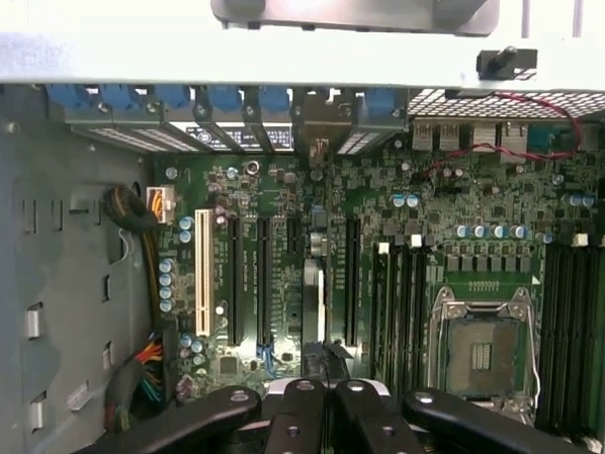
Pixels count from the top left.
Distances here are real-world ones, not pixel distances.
spatial distance the point at <1, 363> to the point at <478, 151>	26.1 centimeters.
the point at <520, 97> distance from the point at <528, 159>	12.7 centimeters.
closer to viewer the point at <528, 159> vs the point at <520, 97>	The point at <520, 97>.
lens-to-point at <248, 218> distance	27.7 centimeters.
the point at <387, 182> compared to the point at <1, 363>, nearer	The point at <1, 363>.
camera range to the point at <478, 151>	24.7 centimeters.
camera-to-point at <576, 257> distance	27.9 centimeters.
